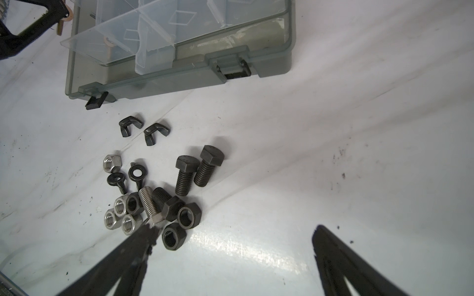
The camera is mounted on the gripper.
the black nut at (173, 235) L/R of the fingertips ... Left
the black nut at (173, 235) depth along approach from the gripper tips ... 0.068 m
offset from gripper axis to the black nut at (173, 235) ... 0.067 m to the left / 0.097 m down
